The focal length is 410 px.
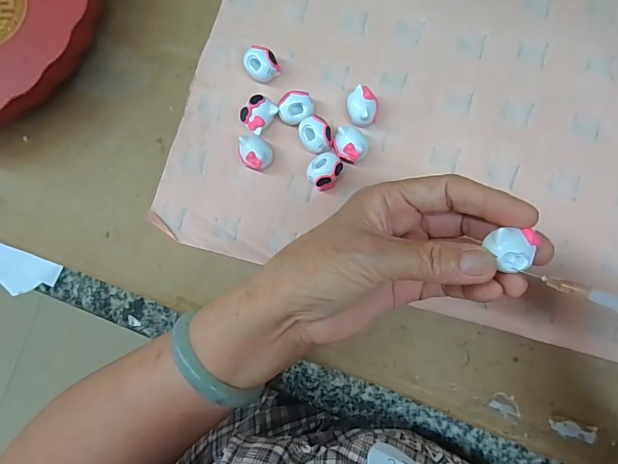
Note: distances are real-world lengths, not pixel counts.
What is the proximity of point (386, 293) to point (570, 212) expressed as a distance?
0.509ft

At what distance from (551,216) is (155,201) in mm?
288

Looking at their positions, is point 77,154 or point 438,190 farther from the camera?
point 77,154

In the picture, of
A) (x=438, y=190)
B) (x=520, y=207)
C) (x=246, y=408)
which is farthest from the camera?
(x=246, y=408)

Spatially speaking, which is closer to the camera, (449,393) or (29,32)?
(449,393)

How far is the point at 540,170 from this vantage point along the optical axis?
0.29 meters

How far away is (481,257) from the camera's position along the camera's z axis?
7.37 inches

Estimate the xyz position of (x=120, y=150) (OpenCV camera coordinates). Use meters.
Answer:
(-0.148, -0.064, 0.320)

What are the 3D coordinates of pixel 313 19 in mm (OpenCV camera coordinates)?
(4, -163, 313)

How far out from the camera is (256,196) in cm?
30.5

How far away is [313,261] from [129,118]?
8.50 inches

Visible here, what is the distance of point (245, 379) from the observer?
229 mm

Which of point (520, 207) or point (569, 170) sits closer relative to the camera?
point (520, 207)

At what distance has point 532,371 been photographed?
0.28 m

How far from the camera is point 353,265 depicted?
191mm

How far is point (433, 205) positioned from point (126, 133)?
0.24 m

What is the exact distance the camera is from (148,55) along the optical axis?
12.84 inches

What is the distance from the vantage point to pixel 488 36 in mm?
298

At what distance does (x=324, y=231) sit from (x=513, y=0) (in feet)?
0.78

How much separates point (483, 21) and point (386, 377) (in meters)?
0.27

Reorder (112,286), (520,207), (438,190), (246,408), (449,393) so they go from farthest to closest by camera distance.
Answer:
(246,408) → (112,286) → (449,393) → (438,190) → (520,207)

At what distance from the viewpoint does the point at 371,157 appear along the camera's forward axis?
11.71 inches

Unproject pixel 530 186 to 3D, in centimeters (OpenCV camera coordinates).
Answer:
(15.6, -3.2, 28.6)
